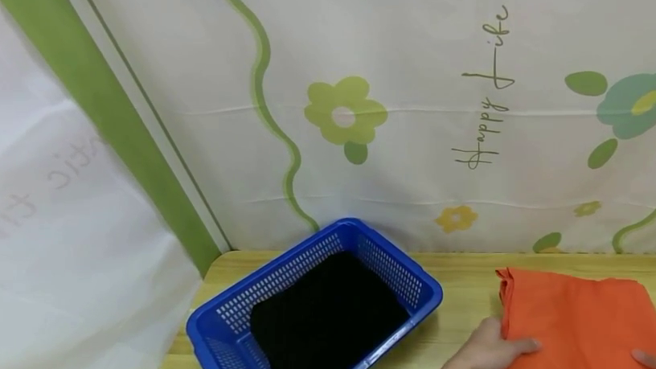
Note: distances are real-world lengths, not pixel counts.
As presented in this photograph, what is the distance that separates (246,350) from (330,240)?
0.25 m

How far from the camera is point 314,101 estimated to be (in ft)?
1.78

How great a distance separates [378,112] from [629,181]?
1.428 ft

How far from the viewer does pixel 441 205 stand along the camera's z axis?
668mm

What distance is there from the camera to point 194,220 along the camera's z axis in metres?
0.79

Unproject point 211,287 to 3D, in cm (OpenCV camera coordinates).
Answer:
(-24.3, 24.1, 85.3)

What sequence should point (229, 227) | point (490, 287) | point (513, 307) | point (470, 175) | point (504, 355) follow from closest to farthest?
point (504, 355) < point (513, 307) < point (470, 175) < point (490, 287) < point (229, 227)

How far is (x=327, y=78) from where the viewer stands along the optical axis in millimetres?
510

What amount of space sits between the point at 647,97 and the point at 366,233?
50.1 centimetres

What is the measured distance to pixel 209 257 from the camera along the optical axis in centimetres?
84.6

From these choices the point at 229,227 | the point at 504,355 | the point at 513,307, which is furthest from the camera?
the point at 229,227

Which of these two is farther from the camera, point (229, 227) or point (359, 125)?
point (229, 227)

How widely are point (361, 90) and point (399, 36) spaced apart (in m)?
0.10

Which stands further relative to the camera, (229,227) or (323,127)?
(229,227)

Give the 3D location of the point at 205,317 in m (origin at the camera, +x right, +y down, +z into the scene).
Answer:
(-0.194, 0.239, 0.654)

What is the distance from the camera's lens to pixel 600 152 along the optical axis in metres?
0.51

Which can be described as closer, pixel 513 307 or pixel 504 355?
pixel 504 355

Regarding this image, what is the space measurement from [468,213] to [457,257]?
0.423 ft

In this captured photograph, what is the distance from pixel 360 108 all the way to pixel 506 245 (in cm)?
45.6

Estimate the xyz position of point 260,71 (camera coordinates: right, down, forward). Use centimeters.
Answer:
(-9.2, -17.3, 53.2)

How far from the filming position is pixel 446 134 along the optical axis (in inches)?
21.46

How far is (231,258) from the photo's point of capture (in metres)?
0.90

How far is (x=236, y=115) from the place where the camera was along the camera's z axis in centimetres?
60.2
